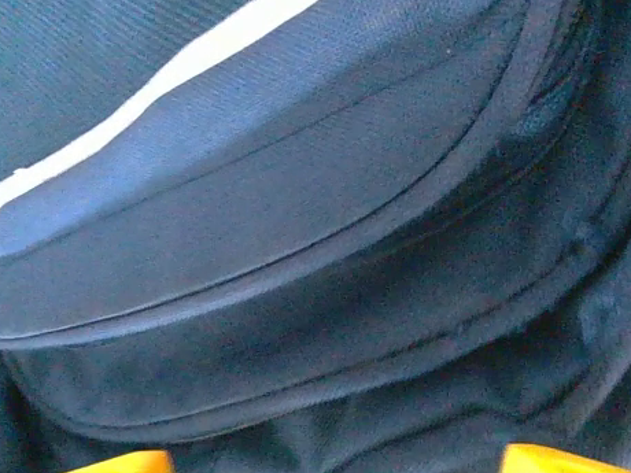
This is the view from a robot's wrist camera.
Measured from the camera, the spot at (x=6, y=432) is 18.9 cm away.
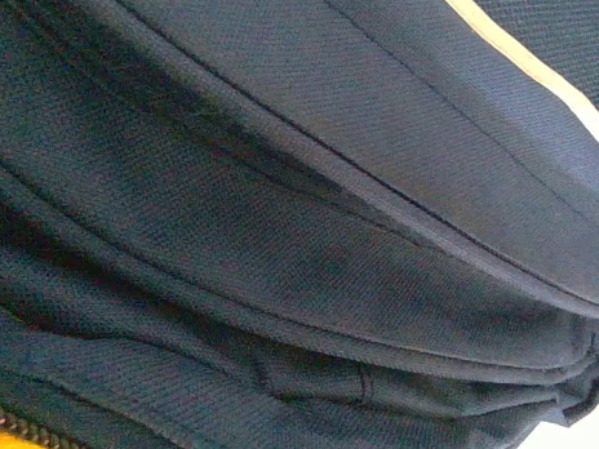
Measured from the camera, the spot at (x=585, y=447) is 27.3 cm away.
